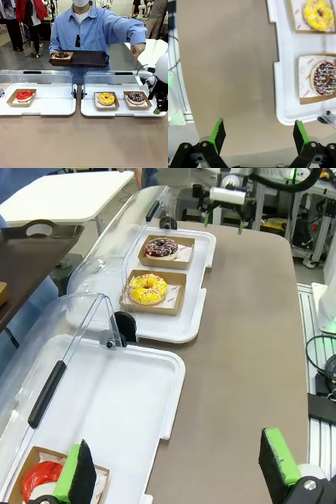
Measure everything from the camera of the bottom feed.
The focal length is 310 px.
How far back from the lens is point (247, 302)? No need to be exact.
749 mm
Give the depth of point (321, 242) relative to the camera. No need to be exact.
2118 mm
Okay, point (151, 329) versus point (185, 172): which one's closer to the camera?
point (151, 329)
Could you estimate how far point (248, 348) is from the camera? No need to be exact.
653 mm
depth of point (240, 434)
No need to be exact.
522 mm
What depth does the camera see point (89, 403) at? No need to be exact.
554 mm
